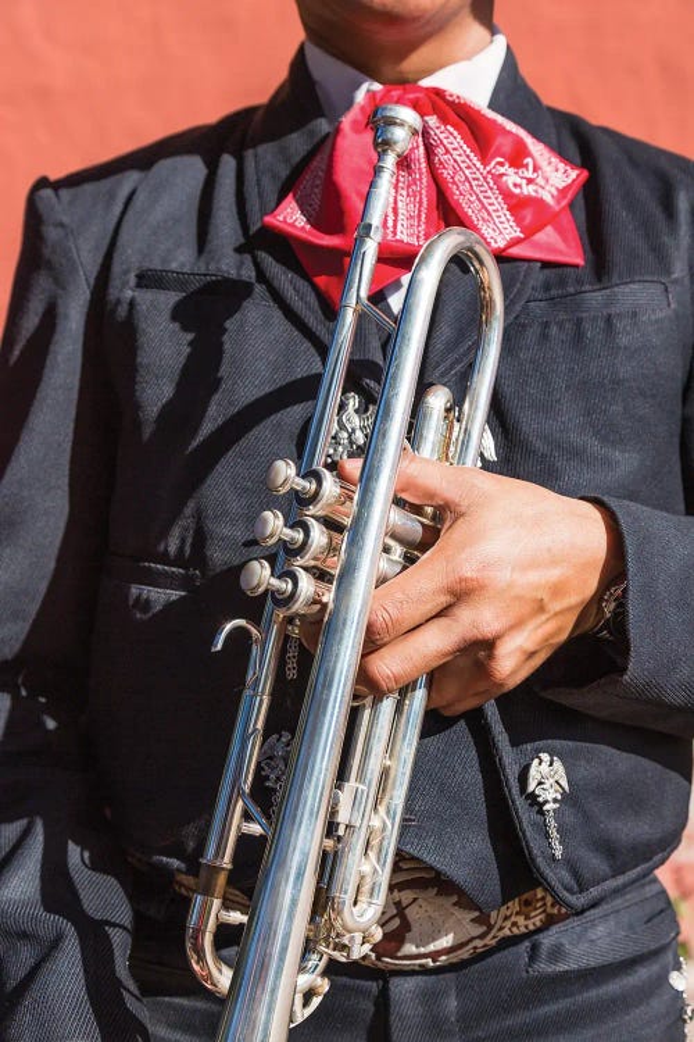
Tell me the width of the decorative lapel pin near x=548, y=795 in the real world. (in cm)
2.3 centimeters
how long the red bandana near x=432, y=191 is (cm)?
19.4 centimeters
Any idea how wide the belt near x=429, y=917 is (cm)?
5.5 centimeters
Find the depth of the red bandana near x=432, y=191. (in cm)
113.5 centimeters
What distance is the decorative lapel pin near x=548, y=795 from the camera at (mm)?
1057 millimeters
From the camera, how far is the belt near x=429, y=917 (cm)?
107.4 centimeters
